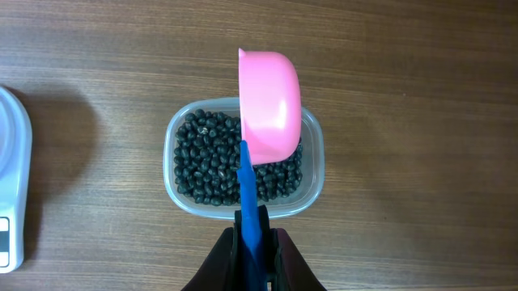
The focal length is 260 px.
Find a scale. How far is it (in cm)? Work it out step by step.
Pixel: (14, 122)
Edge pixels: (16, 98), (16, 268)
Span in pixels = 268 - 98 = 170 px
Real span ~ 19.3 cm
Depth = focal length * real span / span in pixels = 260 * 19.3 / 170 = 29.5 cm
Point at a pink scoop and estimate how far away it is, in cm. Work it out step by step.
Pixel: (270, 107)
Edge pixels: (268, 52), (272, 162)
Span in pixels = sqrt((272 - 268)**2 + (162 - 52)**2) = 110 px
Real span ~ 6.2 cm
Depth = focal length * real span / span in pixels = 260 * 6.2 / 110 = 14.7 cm
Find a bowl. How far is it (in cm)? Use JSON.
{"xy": [286, 206], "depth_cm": 26.1}
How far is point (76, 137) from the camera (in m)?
0.322
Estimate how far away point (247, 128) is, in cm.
13.8
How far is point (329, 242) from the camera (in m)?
0.330
